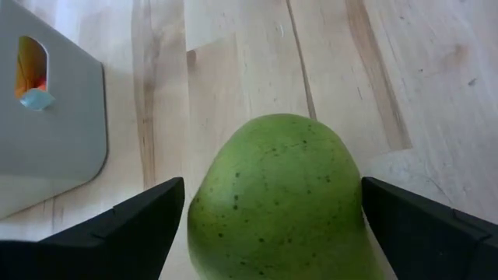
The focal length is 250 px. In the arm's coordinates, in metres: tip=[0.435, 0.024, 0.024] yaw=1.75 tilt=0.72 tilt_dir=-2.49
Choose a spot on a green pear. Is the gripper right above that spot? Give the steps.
Green pear: at (277, 194)
Where the gripper would land: (274, 186)
Gap right in the picture ≈ 0.007 m
Gap up in the picture ≈ -0.004 m
Picture right, in the arm's axes = (cos(yaw), sin(yaw)) = (cos(1.75), sin(1.75)) = (-0.178, 0.984)
Picture up, in the arm's axes = (-sin(yaw), cos(yaw)) = (-0.984, -0.178)
Move = gap right * picture right + gap up * picture up = 0.007 * (-0.178, 0.984) + (-0.004) * (-0.984, -0.178) = (0.003, 0.008) m
Goal = tip + move = (0.435, 0.024) + (0.003, 0.008) = (0.438, 0.032) m
Length of the move = sqrt(0.003^2 + 0.008^2) = 0.009 m
Lined up (within 0.02 m)? 0.009 < 0.02, so yes
